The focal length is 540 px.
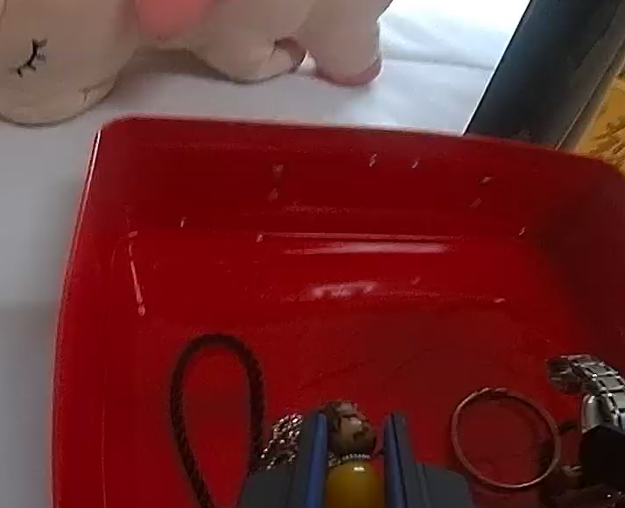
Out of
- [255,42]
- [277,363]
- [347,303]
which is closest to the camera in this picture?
[277,363]

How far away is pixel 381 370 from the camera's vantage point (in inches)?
8.69

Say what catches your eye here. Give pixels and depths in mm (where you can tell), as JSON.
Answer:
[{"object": "copper bangle", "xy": [503, 437]}, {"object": "red tray", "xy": [88, 337]}, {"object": "watch", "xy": [600, 392], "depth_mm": 152}, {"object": "brown beaded bracelet", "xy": [352, 489]}]

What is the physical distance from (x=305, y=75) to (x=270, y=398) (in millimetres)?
238

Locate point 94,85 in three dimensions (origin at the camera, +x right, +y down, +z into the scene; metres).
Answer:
(-0.122, -0.095, 0.274)

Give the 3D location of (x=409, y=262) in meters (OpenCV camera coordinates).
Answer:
(0.048, 0.004, 0.263)

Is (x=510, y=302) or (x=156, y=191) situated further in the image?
(x=510, y=302)

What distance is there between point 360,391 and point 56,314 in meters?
0.130

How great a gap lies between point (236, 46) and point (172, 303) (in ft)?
0.538

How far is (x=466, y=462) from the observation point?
0.197 meters

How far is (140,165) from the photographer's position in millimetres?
209

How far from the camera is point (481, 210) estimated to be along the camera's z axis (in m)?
0.267

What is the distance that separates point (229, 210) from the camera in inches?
9.46

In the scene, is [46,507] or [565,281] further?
[565,281]

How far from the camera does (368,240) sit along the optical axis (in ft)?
0.868

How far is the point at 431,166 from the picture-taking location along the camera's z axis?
0.238m

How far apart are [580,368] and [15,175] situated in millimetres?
275

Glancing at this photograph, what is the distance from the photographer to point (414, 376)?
0.222m
